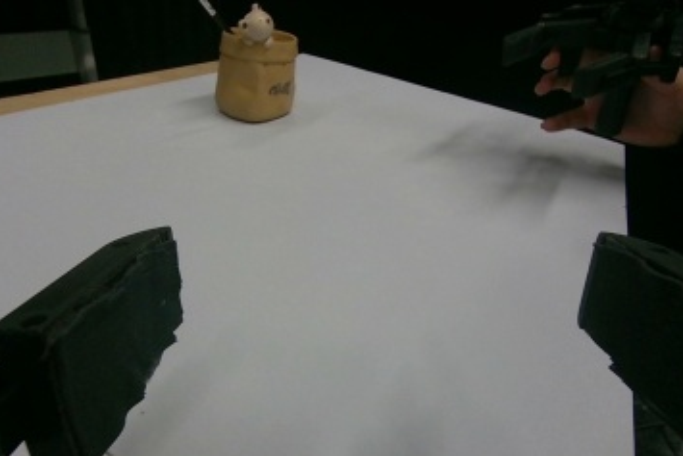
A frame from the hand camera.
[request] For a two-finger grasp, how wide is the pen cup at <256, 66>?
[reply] 0.074 metres
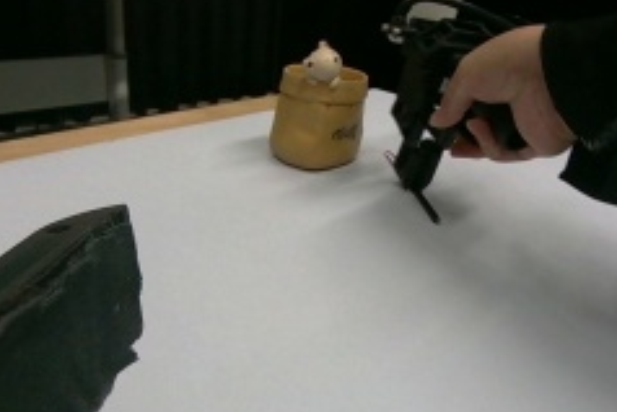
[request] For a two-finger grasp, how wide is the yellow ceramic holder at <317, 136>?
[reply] 0.074 metres
